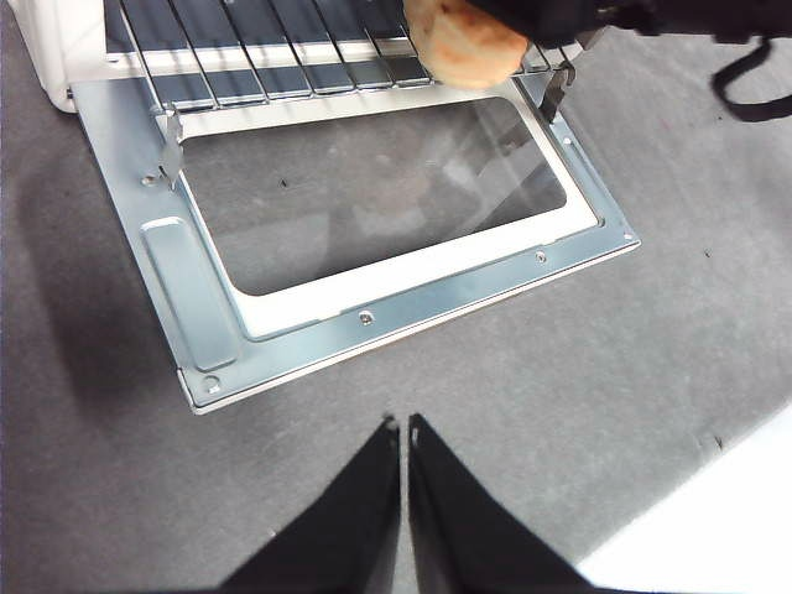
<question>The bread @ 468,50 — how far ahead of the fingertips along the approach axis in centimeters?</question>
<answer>18.7</answer>
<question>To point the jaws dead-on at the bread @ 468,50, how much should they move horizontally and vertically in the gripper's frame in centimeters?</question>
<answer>3.1 to the right / 8.9 up</answer>
